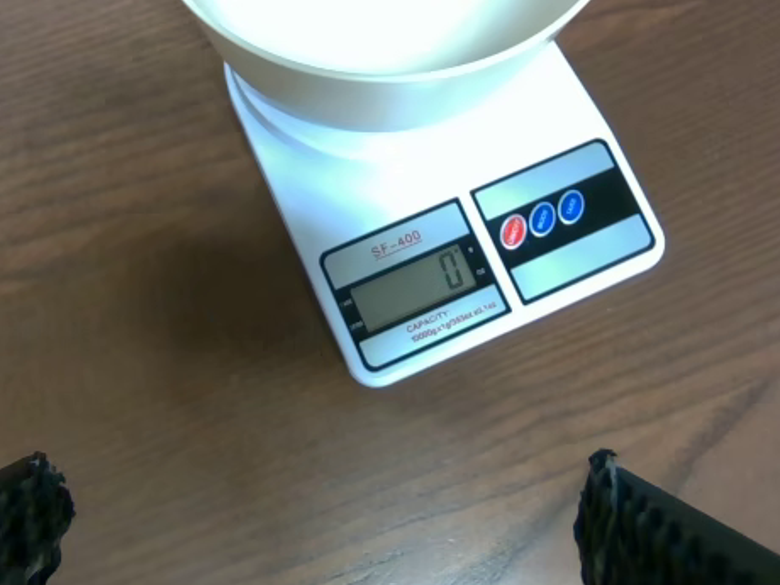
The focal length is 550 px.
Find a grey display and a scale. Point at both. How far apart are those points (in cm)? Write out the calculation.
Grey display: at (433, 278), depth ~ 23.7 cm
Scale: at (467, 219), depth ~ 24.1 cm
Difference in the image plane ~ 3.0 cm
Depth difference = 24.1 - 23.7 = 0.4 cm
Total distance = sqrt(difference in the image plane**2 + depth difference**2) = sqrt(3.0**2 + 0.4**2) = 3.0 cm
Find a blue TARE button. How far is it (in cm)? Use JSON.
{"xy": [572, 202], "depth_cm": 24.3}
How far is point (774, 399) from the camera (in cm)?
23.7
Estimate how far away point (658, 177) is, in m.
0.27
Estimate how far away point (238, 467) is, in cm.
23.7
